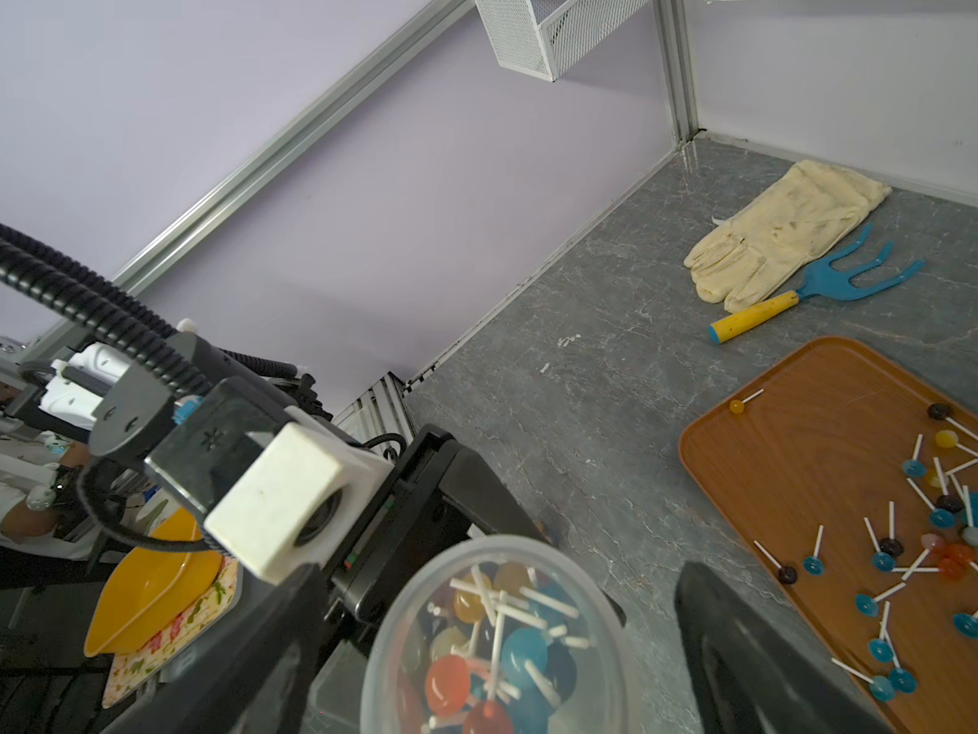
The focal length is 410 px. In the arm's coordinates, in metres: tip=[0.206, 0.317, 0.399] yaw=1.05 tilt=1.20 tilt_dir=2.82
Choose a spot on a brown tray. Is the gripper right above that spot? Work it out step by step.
Brown tray: at (794, 465)
Where the gripper would land: (700, 688)
Gap right in the image ~ 0.136 m
Gap up in the image ~ 0.165 m
Image right, in the arm's axes = (cos(yaw), sin(yaw)) = (cos(1.05), sin(1.05)) = (0.498, 0.867)
Image up, in the arm's axes = (-sin(yaw), cos(yaw)) = (-0.867, 0.498)
Move = gap right * image right + gap up * image up = 0.136 * (0.498, 0.867) + 0.165 * (-0.867, 0.498) = (-0.075, 0.200) m
Target = tip + move = (0.206, 0.317) + (-0.075, 0.200) = (0.131, 0.517) m
Length of the move = sqrt((-0.075)**2 + 0.200**2) = 0.214 m
Lined up (within 0.02 m)? 0.214 >= 0.02, so no
